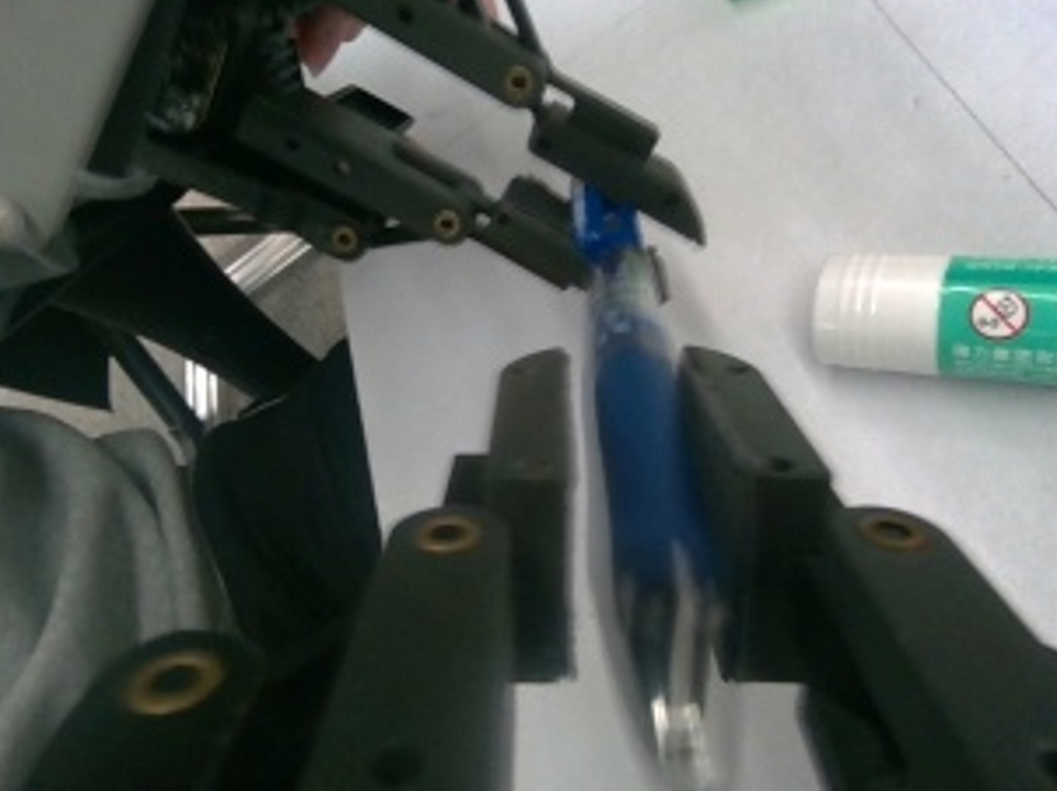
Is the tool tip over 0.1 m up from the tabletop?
No.

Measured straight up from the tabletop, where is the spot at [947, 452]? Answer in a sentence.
It's 0.000 m up.

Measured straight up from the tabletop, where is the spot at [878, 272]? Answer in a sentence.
It's 0.024 m up.

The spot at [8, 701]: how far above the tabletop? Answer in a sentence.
Its height is 0.016 m.

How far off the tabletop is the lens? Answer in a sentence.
The camera is at 0.181 m.

